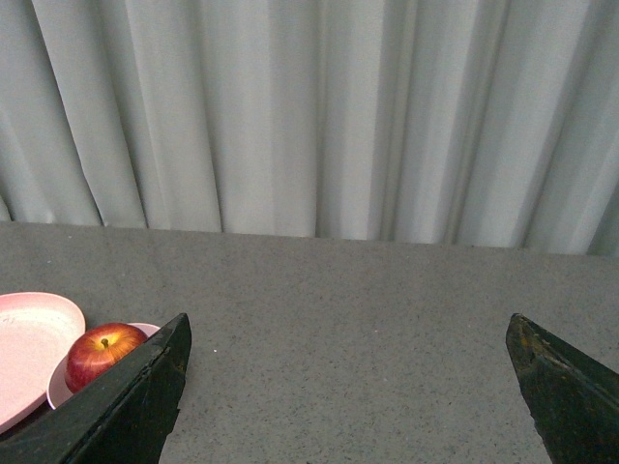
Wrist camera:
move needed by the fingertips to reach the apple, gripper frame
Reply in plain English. In the tool frame, the apple is offset from the fingertips by 0.207 m left, 0.203 m down and 0.183 m forward.
